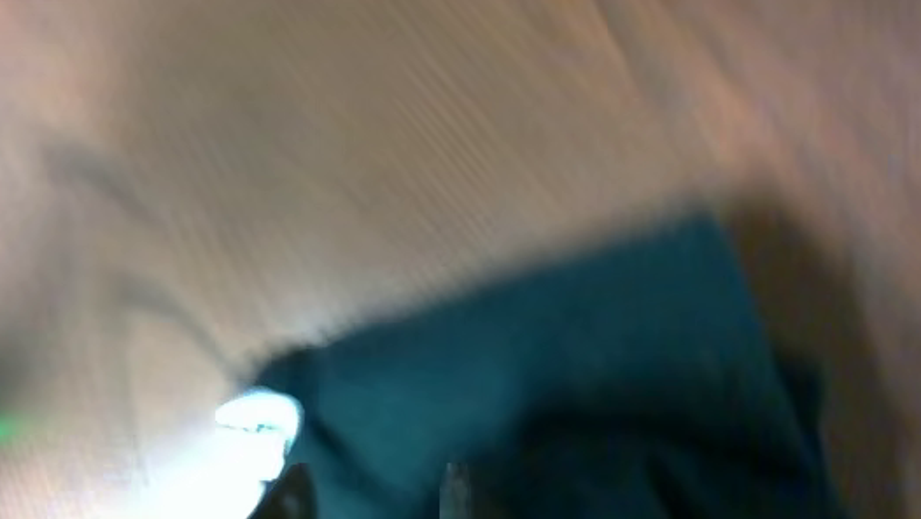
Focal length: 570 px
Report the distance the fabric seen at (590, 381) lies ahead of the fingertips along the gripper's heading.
Approximately 0.075 m
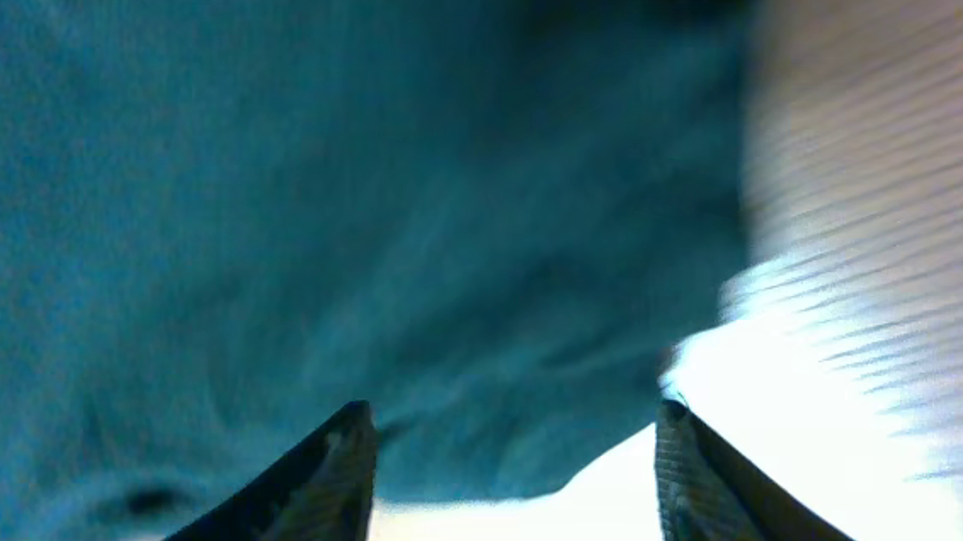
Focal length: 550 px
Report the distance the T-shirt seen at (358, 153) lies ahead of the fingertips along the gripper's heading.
Approximately 0.091 m
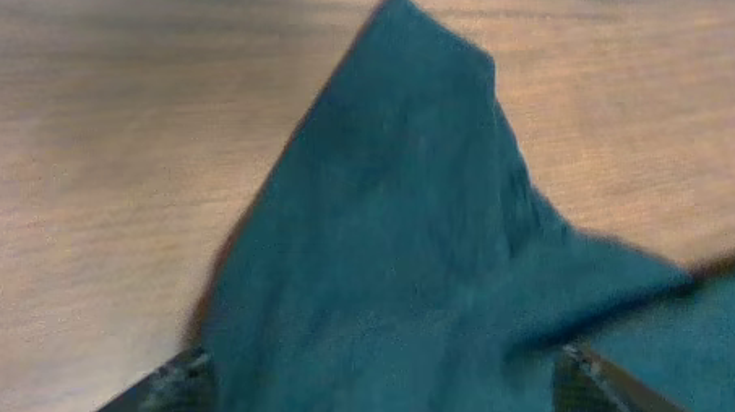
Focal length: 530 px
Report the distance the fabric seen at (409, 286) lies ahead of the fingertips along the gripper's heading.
Approximately 0.125 m
